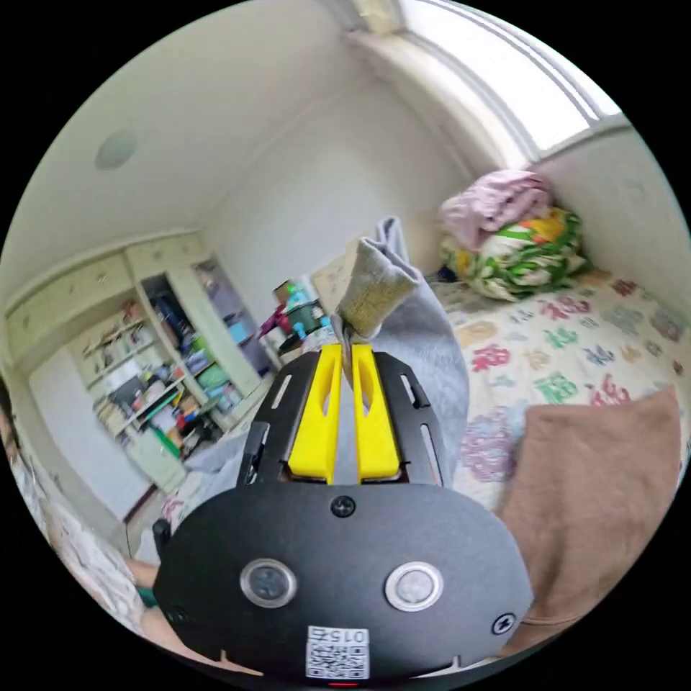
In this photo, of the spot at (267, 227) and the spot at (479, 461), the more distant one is the spot at (267, 227).
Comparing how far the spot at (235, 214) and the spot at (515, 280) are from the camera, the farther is the spot at (235, 214).
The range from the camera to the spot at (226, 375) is 2.82 meters.
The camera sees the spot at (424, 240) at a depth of 1.85 meters.
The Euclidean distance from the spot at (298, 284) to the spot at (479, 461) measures 2.70 meters.
